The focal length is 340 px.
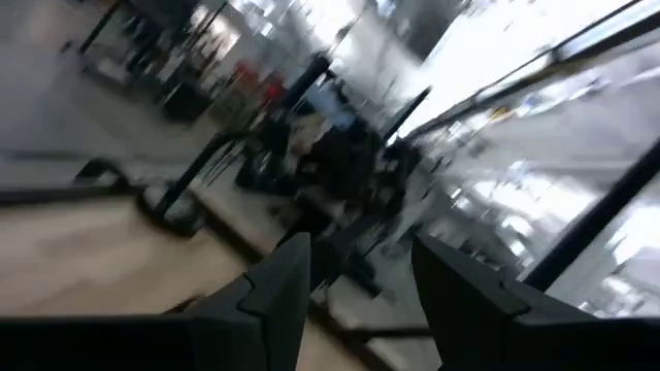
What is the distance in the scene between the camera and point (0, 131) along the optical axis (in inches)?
54.85

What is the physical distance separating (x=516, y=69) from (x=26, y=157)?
137.50 inches

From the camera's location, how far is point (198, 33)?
9.818 feet

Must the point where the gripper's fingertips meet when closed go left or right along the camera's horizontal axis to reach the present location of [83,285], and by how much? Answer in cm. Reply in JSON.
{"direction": "left", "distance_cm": 27.4}

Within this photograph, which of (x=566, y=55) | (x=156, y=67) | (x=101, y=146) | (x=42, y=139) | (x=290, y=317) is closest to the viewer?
(x=290, y=317)

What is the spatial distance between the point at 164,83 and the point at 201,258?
2.99 metres

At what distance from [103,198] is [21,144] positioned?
1.37m

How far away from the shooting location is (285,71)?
3.24 meters

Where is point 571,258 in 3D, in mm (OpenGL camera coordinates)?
(491, -143, -679)

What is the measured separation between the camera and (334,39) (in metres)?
3.30

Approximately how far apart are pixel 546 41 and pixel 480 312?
3.58 metres

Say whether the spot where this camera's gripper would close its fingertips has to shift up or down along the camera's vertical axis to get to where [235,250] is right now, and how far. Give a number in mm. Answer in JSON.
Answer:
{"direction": "down", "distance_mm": 95}

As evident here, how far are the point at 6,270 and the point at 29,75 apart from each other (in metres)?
2.19

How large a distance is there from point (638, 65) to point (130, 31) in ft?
13.14

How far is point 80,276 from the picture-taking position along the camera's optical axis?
35.7cm

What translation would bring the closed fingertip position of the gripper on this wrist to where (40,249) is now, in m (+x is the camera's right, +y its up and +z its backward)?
(-0.321, -0.046, -0.241)

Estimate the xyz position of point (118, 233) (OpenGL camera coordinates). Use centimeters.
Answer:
(-29.2, -6.1, -45.0)

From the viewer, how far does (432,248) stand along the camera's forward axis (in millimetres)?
92

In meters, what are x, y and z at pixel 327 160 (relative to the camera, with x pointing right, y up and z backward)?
(-0.009, 0.046, -0.550)

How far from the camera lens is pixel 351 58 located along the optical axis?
132.29 inches

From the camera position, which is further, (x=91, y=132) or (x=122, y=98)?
(x=122, y=98)

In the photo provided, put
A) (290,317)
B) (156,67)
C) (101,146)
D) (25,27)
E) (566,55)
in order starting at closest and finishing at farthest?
(290,317) → (101,146) → (25,27) → (566,55) → (156,67)

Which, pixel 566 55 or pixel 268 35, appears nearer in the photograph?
pixel 566 55

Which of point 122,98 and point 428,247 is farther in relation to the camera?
point 122,98

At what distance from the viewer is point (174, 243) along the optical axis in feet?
1.68

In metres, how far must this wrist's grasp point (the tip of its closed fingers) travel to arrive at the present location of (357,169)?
0.44

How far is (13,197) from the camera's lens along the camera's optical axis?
15.08 inches
